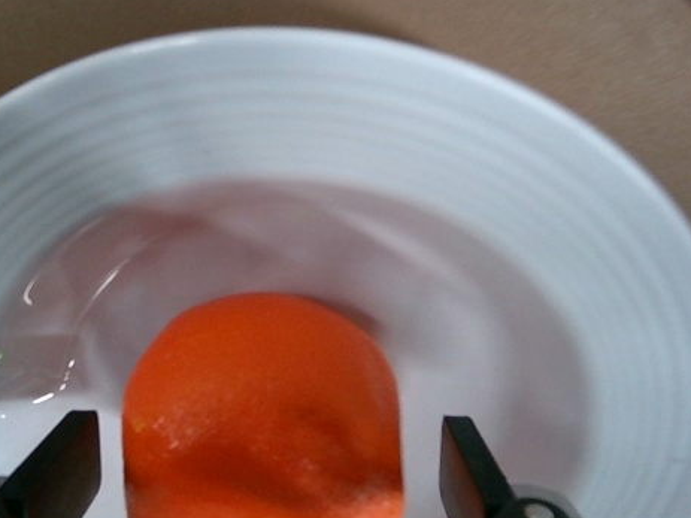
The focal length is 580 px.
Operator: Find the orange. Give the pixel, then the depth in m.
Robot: 260,424, 0.12 m
